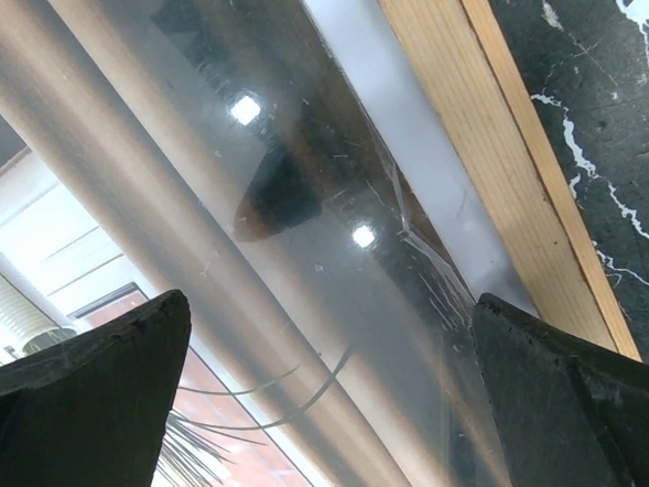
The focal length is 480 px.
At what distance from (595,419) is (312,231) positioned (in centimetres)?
9.6

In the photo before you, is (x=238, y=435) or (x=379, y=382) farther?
(x=238, y=435)

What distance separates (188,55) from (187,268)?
0.075m

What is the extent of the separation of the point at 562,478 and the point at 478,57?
9.5 cm

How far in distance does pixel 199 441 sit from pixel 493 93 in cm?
20.4

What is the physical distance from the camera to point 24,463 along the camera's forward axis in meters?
0.072

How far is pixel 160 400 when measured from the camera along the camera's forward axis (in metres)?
0.125

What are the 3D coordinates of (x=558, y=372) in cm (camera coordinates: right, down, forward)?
(4.6, 2.5, 9.1)

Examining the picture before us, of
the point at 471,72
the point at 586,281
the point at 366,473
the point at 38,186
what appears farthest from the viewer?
the point at 366,473

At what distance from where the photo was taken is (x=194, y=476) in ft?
0.824

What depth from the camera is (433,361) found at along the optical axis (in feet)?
0.549

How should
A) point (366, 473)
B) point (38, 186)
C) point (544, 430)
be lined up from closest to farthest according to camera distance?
point (544, 430) < point (38, 186) < point (366, 473)

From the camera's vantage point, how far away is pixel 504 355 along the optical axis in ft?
0.396

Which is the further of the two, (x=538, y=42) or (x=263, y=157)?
(x=263, y=157)

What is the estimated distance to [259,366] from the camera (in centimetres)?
19.3

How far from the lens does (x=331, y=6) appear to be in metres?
0.118

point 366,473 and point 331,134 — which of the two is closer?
point 331,134

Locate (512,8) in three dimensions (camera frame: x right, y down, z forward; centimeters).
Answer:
(4.5, -5.6, 11.0)

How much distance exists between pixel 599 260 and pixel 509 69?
0.205ft

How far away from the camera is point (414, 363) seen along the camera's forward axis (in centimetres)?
17.0

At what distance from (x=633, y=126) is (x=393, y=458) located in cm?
15.5

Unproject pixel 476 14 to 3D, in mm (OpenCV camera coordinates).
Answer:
(36, -54, 112)

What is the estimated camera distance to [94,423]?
0.301 ft
